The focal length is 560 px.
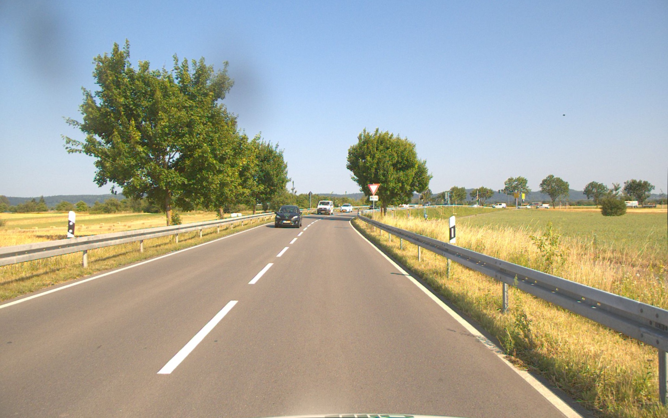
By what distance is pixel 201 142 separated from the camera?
103ft

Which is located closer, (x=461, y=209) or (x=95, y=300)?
(x=95, y=300)

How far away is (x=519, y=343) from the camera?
241 inches

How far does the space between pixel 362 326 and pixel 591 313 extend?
9.07 feet

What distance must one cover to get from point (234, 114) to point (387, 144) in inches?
1035

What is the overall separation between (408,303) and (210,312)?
10.0 feet

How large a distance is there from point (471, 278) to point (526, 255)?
4.20ft

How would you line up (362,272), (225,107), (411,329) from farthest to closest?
(225,107)
(362,272)
(411,329)

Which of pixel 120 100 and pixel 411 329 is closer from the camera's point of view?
pixel 411 329

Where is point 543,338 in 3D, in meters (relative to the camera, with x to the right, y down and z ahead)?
(2.25, 1.39, 6.18)

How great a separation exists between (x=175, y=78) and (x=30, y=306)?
26.5m

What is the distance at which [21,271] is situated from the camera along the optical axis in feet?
42.8

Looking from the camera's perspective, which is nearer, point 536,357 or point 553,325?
point 536,357

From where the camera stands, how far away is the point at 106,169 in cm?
3368

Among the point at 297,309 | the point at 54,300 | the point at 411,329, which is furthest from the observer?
the point at 54,300

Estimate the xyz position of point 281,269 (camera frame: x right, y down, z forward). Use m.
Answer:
(-1.38, 1.44, 13.40)

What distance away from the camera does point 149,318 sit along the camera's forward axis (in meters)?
7.52

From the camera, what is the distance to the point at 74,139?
1120 inches

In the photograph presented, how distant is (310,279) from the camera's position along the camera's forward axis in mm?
11707

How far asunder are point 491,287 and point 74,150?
2453 centimetres

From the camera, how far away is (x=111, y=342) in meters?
6.28

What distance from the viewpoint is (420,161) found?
2331 inches

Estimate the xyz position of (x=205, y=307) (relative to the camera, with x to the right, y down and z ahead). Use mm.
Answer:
(-1975, 1437, 8301)
